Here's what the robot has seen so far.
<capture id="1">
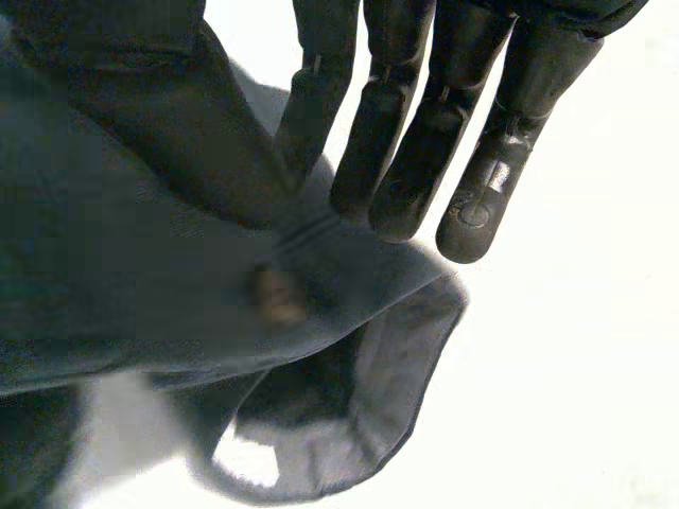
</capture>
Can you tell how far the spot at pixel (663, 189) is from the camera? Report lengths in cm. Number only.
52.6
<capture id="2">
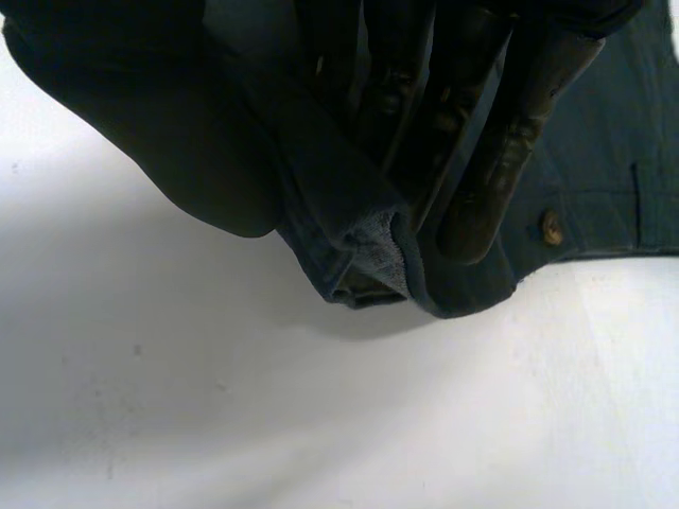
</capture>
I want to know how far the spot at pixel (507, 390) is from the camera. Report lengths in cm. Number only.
20.0
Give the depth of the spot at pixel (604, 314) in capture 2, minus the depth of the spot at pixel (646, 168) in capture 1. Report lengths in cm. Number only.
-29.1
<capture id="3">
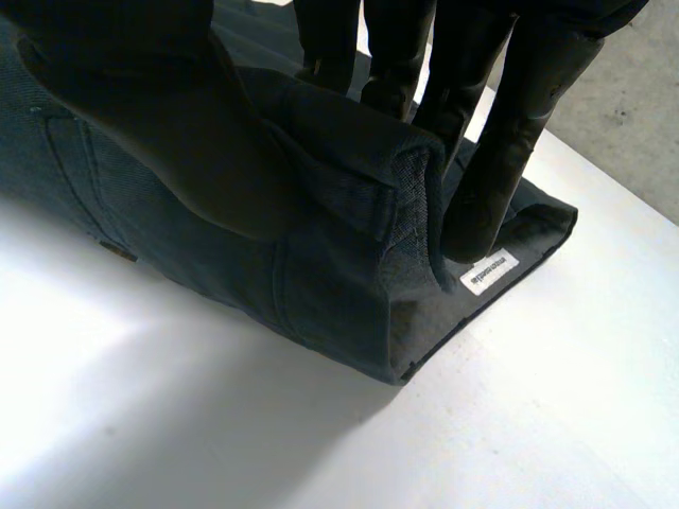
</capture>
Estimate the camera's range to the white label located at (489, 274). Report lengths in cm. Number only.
30.8
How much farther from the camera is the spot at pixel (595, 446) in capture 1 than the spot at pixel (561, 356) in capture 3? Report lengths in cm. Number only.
31.2
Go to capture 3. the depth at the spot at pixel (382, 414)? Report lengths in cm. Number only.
19.3
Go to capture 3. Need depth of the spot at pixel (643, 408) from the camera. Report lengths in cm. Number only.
26.8
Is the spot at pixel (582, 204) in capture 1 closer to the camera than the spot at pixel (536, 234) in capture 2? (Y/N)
N
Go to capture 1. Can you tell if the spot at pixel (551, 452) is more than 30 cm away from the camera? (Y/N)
Y
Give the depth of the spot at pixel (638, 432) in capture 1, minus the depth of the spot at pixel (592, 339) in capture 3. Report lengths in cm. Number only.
26.2
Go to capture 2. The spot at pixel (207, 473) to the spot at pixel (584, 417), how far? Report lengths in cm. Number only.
18.9
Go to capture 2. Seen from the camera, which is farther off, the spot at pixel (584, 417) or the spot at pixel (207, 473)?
spot at pixel (584, 417)
